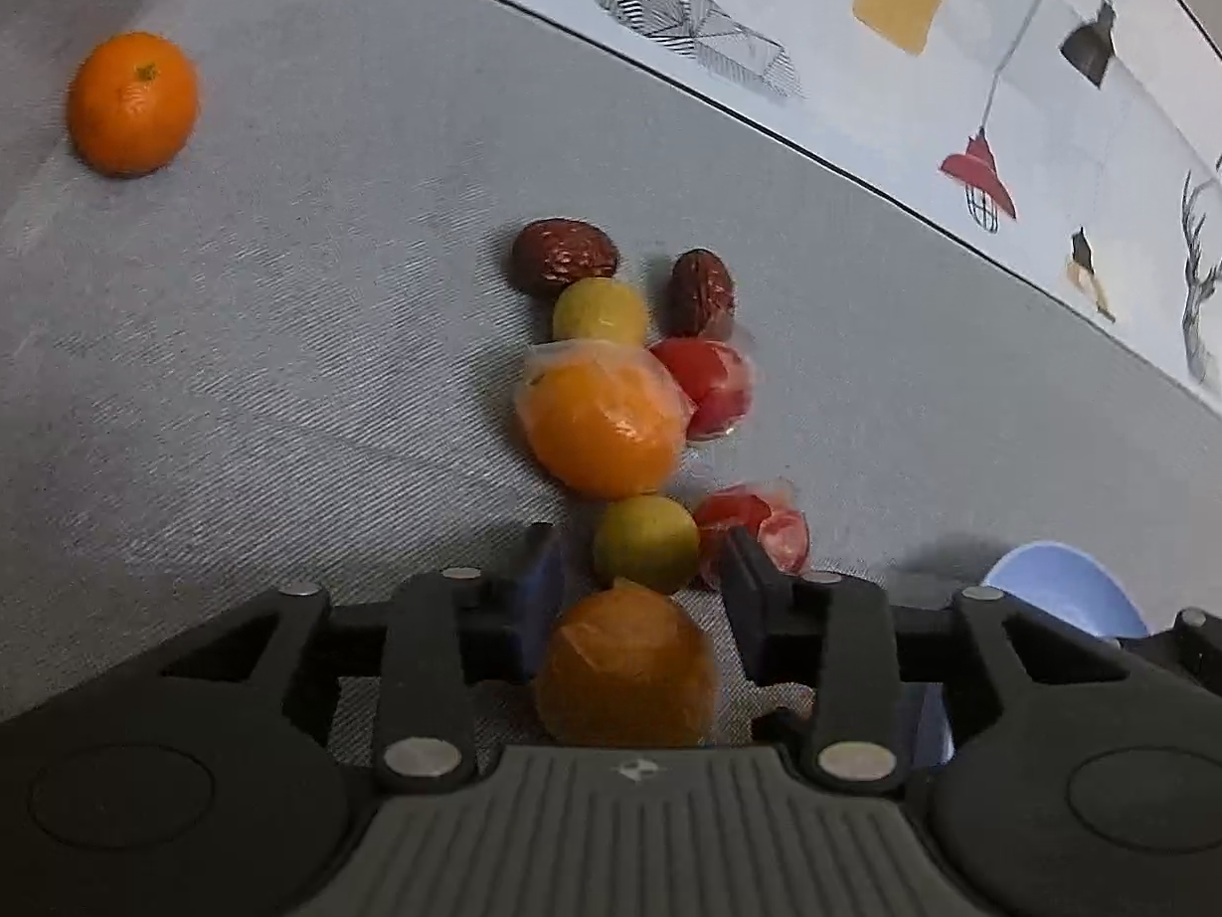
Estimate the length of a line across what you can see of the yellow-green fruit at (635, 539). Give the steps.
Physical size ≈ 2.4 cm
Opposite edges: (595, 531), (698, 552)
Size in pixels = √((698 - 595)² + (552 - 531)²) = 105 px
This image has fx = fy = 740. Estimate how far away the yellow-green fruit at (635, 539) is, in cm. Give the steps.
Depth = focal length · physical size / size in pixels = 740 · 2.4 / 105 = 16.9 cm
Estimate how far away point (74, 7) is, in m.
0.13
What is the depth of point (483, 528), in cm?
16.6
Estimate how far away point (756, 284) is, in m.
0.27
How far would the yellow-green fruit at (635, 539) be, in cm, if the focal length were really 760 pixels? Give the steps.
Depth = focal length · physical size / size in pixels = 760 · 2.4 / 105 = 17.4 cm
